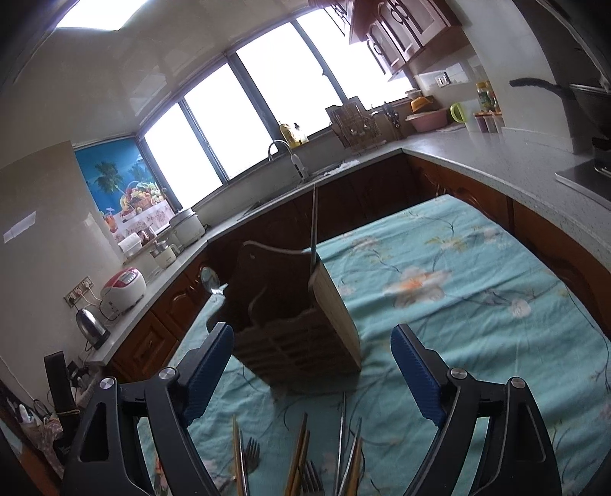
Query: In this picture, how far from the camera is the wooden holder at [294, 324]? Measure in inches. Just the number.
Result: 8.5
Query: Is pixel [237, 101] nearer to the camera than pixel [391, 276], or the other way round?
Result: pixel [391, 276]
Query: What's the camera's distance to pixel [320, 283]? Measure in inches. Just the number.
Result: 8.7
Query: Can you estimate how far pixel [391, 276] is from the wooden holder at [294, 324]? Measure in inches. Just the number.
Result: 8.2
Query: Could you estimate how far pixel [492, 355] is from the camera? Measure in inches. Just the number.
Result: 6.6
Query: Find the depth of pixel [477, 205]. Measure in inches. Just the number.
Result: 20.3
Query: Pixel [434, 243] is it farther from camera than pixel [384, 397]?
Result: Yes
